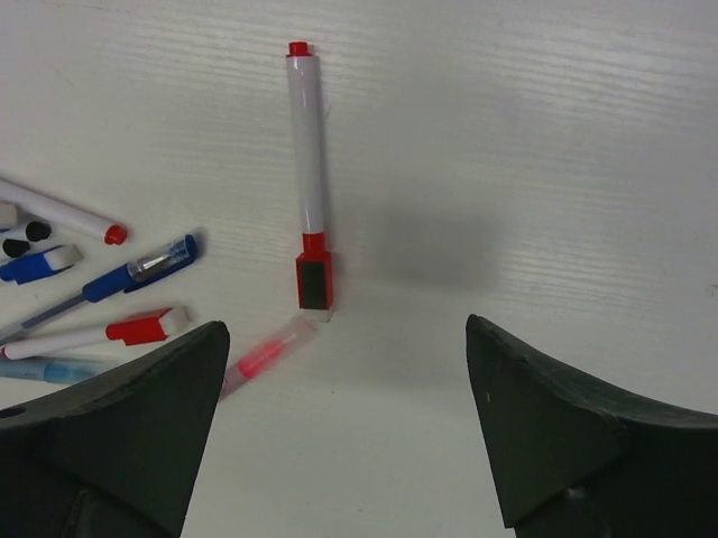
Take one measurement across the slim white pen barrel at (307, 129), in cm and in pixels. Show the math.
Actual size ≈ 6.7 cm
Endpoints: (301, 56), (316, 232)
Apparent size = √((316 - 301)² + (232 - 56)²) = 177 px
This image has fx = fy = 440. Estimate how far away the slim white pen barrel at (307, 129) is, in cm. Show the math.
Depth = focal length · actual size / apparent size = 440 · 6.7 / 177 = 16.7 cm
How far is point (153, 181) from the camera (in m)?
0.19
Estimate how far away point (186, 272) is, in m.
0.21
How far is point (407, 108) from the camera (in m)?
0.17
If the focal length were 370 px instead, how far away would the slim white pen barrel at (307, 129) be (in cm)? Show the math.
Depth = focal length · actual size / apparent size = 370 · 6.7 / 177 = 14.0 cm
